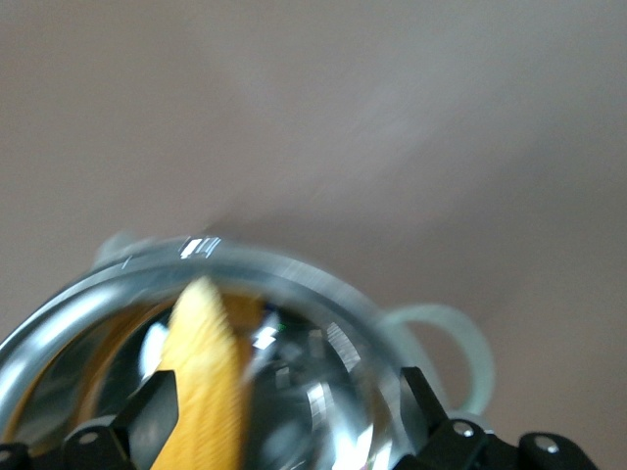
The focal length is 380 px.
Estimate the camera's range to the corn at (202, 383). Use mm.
Estimated at 195 mm.

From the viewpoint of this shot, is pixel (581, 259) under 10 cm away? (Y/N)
N

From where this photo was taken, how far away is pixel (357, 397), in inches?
Its depth is about 9.4 in.

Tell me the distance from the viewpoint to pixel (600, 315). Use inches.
About 12.3 in from the camera.

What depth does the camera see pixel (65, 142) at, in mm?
That's 302 mm.

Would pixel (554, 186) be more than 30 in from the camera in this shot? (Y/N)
N

